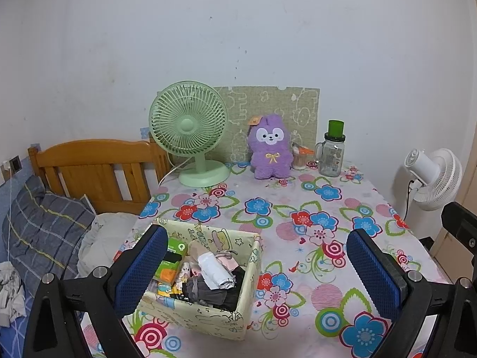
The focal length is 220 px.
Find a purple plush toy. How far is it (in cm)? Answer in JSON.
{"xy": [270, 148], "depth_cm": 70.3}
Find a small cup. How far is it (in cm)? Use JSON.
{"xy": [299, 156], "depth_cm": 75.5}
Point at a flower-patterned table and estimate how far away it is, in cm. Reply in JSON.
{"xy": [323, 235], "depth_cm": 46.4}
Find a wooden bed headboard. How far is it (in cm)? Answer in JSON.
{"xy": [95, 165], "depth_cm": 78.7}
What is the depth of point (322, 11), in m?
0.612
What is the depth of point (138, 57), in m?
0.654
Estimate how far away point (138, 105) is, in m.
0.730
